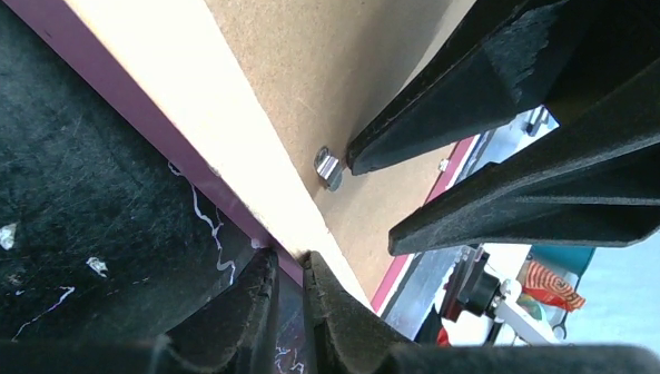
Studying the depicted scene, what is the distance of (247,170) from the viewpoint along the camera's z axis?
9.6 cm

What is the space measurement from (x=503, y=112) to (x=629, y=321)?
2937mm

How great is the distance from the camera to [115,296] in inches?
4.17

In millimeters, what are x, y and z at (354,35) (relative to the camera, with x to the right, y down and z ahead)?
(7, -42, 136)

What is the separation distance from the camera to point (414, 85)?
15.0 cm

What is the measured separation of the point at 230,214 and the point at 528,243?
94 mm

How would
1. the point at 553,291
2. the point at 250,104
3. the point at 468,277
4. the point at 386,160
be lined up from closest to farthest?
1. the point at 250,104
2. the point at 386,160
3. the point at 468,277
4. the point at 553,291

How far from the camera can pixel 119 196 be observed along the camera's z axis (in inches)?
3.71

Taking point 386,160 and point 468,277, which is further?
point 468,277

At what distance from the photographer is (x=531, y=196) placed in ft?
0.434

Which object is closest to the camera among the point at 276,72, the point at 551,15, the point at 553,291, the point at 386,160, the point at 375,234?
the point at 276,72

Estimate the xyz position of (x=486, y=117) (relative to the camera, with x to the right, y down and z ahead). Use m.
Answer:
(0.054, -0.024, 0.171)

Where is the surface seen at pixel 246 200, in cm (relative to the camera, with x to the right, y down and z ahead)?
(-1.8, 0.3, 10.1)

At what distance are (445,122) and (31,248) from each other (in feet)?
0.417

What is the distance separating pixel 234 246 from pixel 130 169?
0.187ft

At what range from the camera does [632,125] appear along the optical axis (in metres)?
0.110

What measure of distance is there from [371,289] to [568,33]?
17.3 centimetres

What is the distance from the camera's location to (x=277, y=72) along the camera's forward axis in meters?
0.110

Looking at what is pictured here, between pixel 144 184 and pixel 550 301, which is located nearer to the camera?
pixel 144 184

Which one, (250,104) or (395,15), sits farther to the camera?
(395,15)

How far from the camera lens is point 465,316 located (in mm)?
1291

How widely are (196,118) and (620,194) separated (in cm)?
11.6

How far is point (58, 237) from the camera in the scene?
0.279 ft
